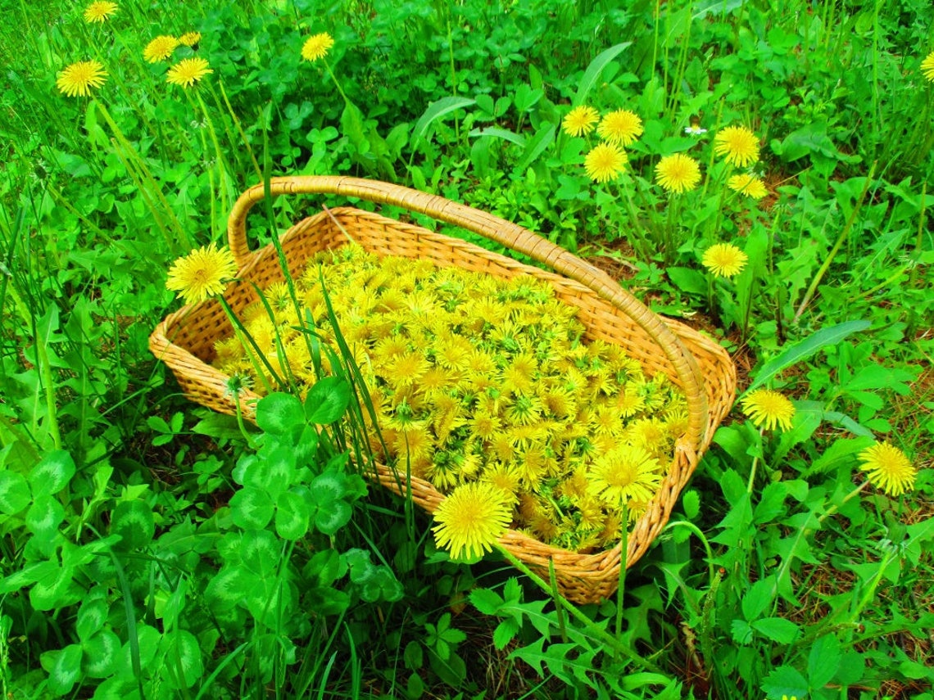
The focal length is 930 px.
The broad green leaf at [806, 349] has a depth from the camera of 0.619 m.
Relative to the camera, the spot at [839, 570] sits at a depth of 0.613 m.
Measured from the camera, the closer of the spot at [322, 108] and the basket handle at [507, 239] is the basket handle at [507, 239].
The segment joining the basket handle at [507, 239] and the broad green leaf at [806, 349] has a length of 0.214 m.
